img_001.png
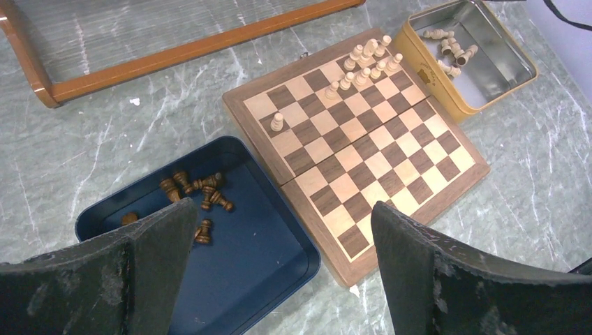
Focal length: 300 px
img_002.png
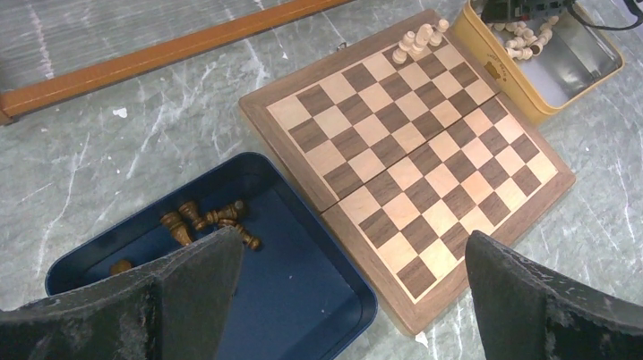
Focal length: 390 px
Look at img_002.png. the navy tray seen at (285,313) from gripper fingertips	233 millimetres
